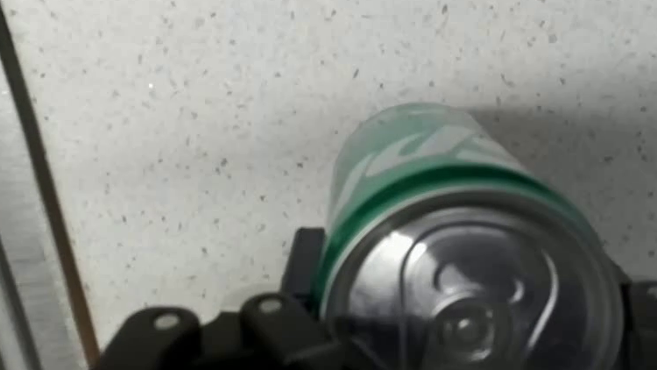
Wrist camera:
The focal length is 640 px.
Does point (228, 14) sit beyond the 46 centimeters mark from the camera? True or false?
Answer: False.
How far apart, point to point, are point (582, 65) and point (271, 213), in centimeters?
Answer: Roughly 13.5 centimeters.
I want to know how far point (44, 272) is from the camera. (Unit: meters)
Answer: Roughly 0.275 meters.
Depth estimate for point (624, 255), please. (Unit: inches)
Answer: Roughly 10.6 inches.
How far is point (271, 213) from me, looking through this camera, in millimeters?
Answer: Roughly 270 millimeters.
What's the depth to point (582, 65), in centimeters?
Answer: Roughly 24.6 centimeters.
